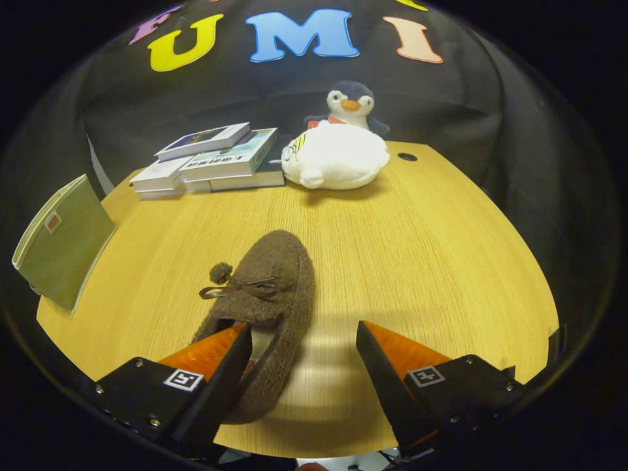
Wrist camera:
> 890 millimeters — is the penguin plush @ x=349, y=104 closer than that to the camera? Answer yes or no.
yes
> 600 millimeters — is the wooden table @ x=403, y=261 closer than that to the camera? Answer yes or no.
yes
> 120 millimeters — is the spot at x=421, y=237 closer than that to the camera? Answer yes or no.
no
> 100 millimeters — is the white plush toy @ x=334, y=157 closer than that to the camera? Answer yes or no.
no
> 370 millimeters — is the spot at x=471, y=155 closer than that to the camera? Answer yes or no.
no
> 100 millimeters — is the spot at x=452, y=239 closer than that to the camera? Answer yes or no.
no
